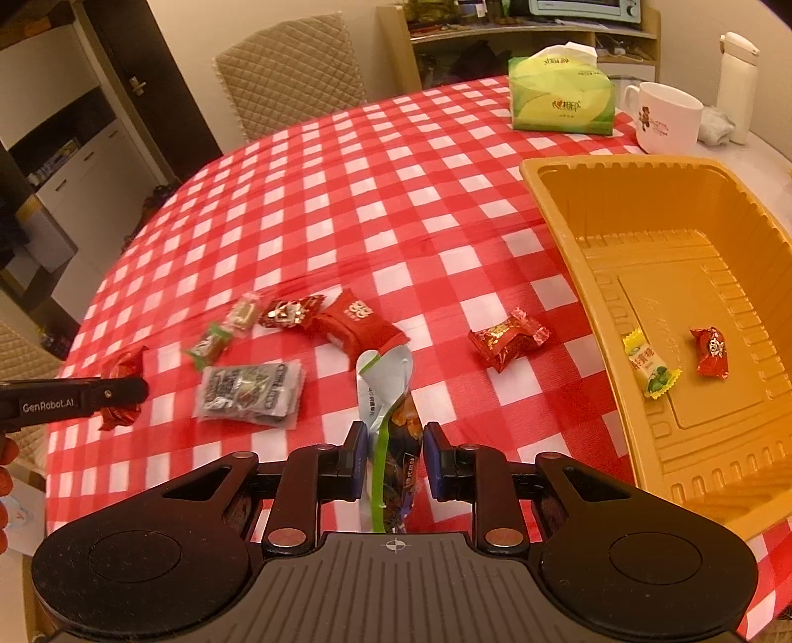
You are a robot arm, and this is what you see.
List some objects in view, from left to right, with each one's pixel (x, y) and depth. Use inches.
1. clear grey snack packet: [268, 394], 9.1 in
2. red snack packet: [279, 313], 11.0 in
3. beige quilted chair: [283, 75], 35.3 in
4. red snack packet: [349, 323], 9.6 in
5. red snack packet: [519, 334], 8.6 in
6. green tissue pack: [561, 88], 13.0 in
7. white mug: [668, 119], 10.5 in

